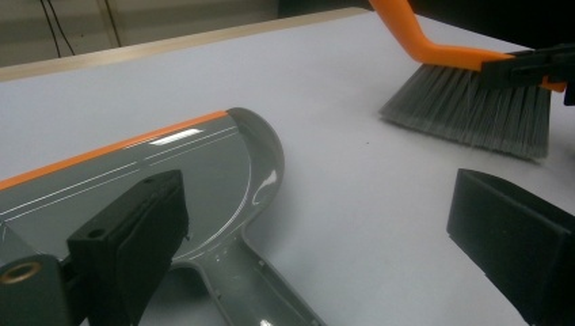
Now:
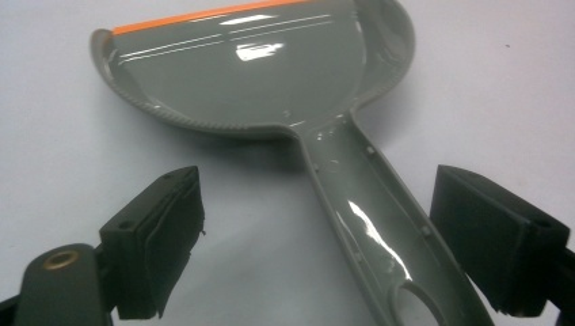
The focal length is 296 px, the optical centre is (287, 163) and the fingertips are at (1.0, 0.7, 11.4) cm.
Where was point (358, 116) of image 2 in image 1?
[247, 234]
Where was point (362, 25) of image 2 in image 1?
[245, 138]
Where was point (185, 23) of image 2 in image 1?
[85, 162]
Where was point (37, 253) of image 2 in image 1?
out of view
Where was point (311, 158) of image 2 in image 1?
[212, 286]
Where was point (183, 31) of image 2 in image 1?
[85, 170]
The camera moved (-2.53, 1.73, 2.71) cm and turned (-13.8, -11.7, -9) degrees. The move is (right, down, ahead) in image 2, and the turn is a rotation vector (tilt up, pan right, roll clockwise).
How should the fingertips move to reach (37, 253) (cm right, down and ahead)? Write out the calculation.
In image 1: out of view, so can't triangulate
Estimated depth ≈ 12.3 cm
Right of the camera ≈ -10.6 cm
Down from the camera ≈ 3.8 cm
From the fingertips = (right, down, depth) − fingertips = (-10.6, 3.8, 12.3) − (1.0, 0.7, 11.4) = (-11.6, 3.1, 0.9) cm
Between the fingers? no
